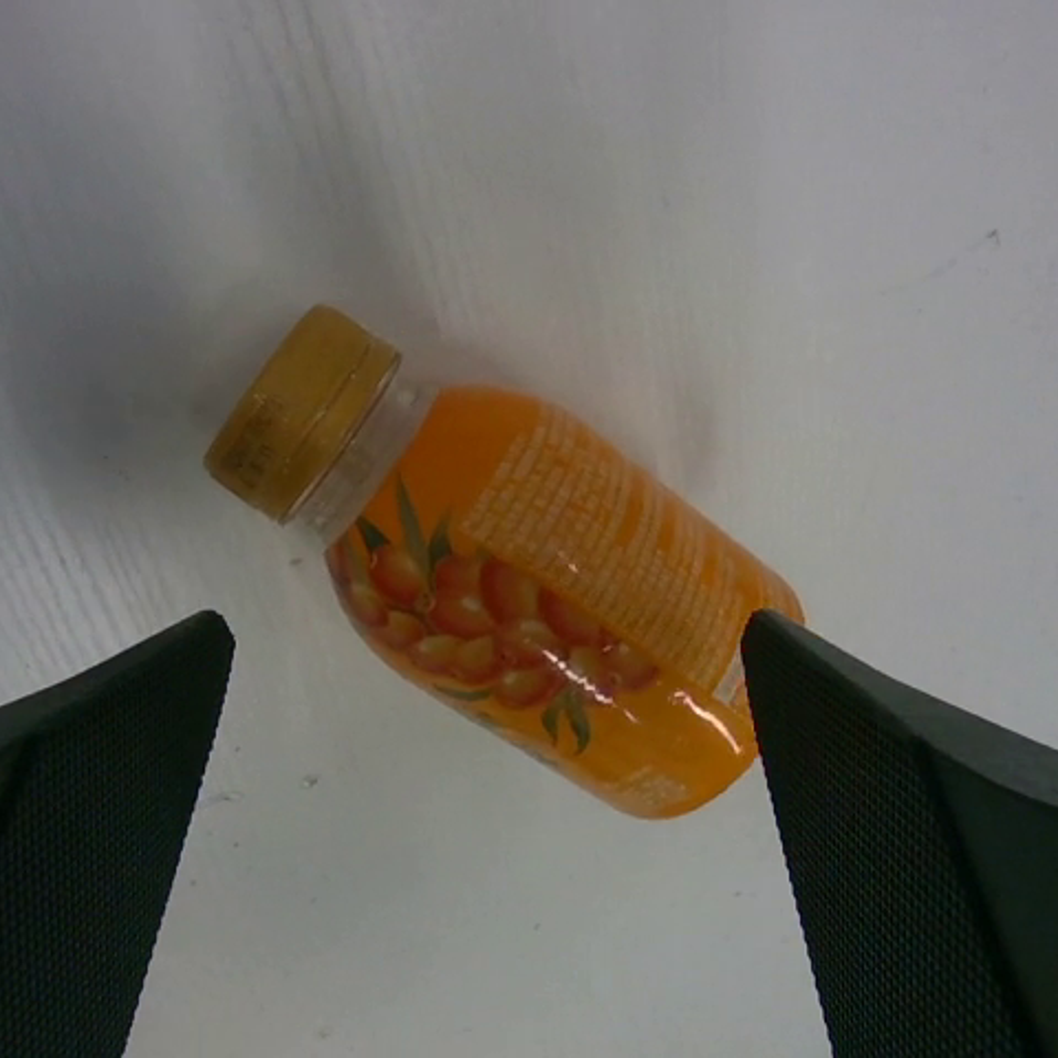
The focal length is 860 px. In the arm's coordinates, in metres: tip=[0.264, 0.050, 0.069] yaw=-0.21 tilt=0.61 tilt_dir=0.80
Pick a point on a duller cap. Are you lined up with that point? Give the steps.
Duller cap: pixel (303, 413)
Going straight down, the gripper lands at: (465, 665)
Offset right in the image ≈ -0.022 m
Offset up in the image ≈ 0.042 m
Image right, in the arm's axes = (cos(yaw), sin(yaw)) = (cos(-0.21), sin(-0.21)) = (0.978, -0.208)
Image up, in the arm's axes = (-sin(yaw), cos(yaw)) = (0.208, 0.978)
Move = offset right × image right + offset up × image up = -0.022 × (0.978, -0.208) + 0.042 × (0.208, 0.978) = (-0.013, 0.046) m
New position = tip + move = (0.264, 0.050) + (-0.013, 0.046) = (0.251, 0.096) m
Length of the move = √((-0.013)² + 0.046²) = 0.048 m
Lined up (within 0.02 m)? 0.048 ≥ 0.02, so no
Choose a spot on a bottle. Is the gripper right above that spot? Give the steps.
Bottle: pixel (552, 629)
Going straight down, the gripper lands at: (465, 665)
Offset right in the image ≈ 0.014 m
Offset up in the image ≈ 0.007 m
Image right, in the arm's axes = (cos(yaw), sin(yaw)) = (cos(-0.21), sin(-0.21)) = (0.978, -0.208)
Image up, in the arm's axes = (-sin(yaw), cos(yaw)) = (0.208, 0.978)
Move = offset right × image right + offset up × image up = 0.014 × (0.978, -0.208) + 0.007 × (0.208, 0.978) = (0.015, 0.004) m
New position = tip + move = (0.264, 0.050) + (0.015, 0.004) = (0.279, 0.054) m
Length of the move = √(0.015² + 0.004²) = 0.016 m
Lined up (within 0.02 m)? 0.016 < 0.02, so yes
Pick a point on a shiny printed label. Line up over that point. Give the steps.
Shiny printed label: pixel (618, 552)
Going straight down, the gripper lands at: (465, 665)
Offset right in the image ≈ 0.028 m
Offset up in the image ≈ 0.018 m
Image right, in the arm's axes = (cos(yaw), sin(yaw)) = (cos(-0.21), sin(-0.21)) = (0.978, -0.208)
Image up, in the arm's axes = (-sin(yaw), cos(yaw)) = (0.208, 0.978)
Move = offset right × image right + offset up × image up = 0.028 × (0.978, -0.208) + 0.018 × (0.208, 0.978) = (0.031, 0.012) m
New position = tip + move = (0.264, 0.050) + (0.031, 0.012) = (0.295, 0.062) m
Length of the move = √(0.031² + 0.012²) = 0.033 m
Lined up to begin with (within 0.02 m)? 0.033 ≥ 0.02, so no
